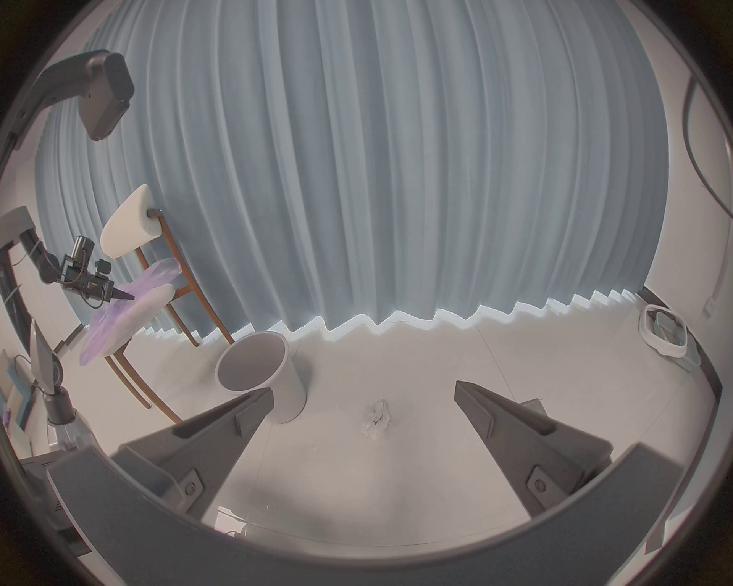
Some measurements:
camera range to the spot at pixel (499, 142) (millimeters): 464
camera depth of the spot at pixel (379, 326) (millimeters): 886
farther-by the spot at pixel (239, 374) vs the spot at pixel (418, 152) (millimeters): 89
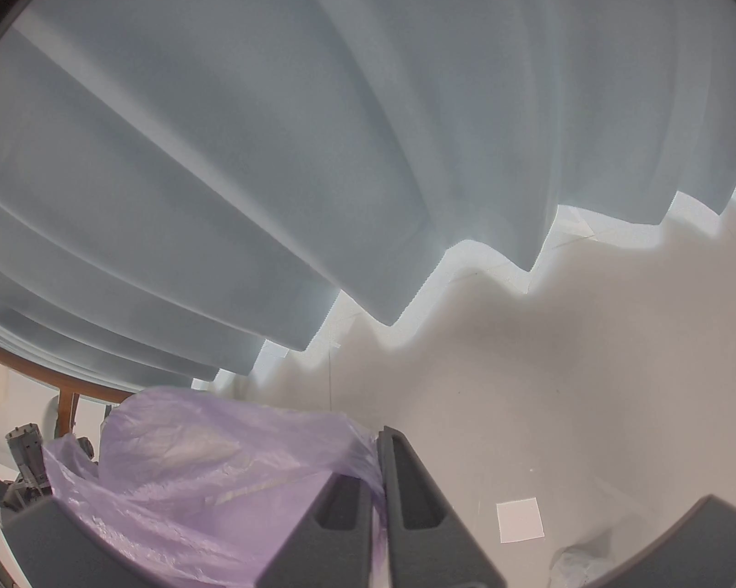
camera range to the spot at pixel (501, 442) (millimeters): 234
camera depth of the spot at pixel (382, 147) (millimeters): 219
farther-by the spot at pixel (432, 379) vs the spot at pixel (259, 181) (millimeters): 156
